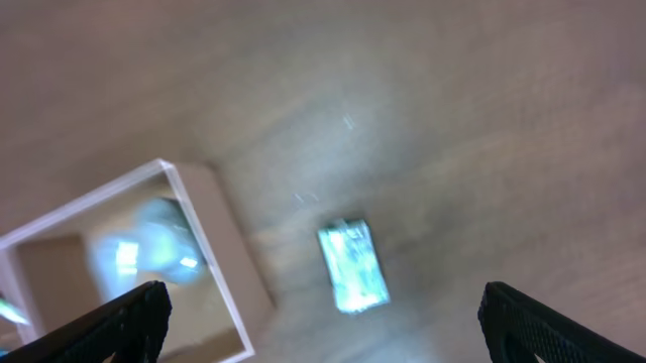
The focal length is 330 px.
What's the distance to pixel 352,198 from the camera position in mm? Return JSON.
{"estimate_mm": 379}
Calculate the distance from pixel 83,124 to pixel 389,330. Measure in mm. Return JSON.
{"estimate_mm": 451}
Hey, which is nearer the camera, pixel 167,15 or pixel 156,304? Return JSON.
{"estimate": "pixel 156,304"}
Camera-to-pixel 83,124 range in mm? Return JSON.
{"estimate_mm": 410}
Tell me how far it is between pixel 600,182 and pixel 352,198. Measure in mm. Return JSON.
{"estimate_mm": 274}
Looking at this photo, what's the depth of pixel 564,191 in mm? Return JSON.
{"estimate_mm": 362}
How far is it from pixel 167,15 over to pixel 156,304 in mm? Return JSON.
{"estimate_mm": 420}
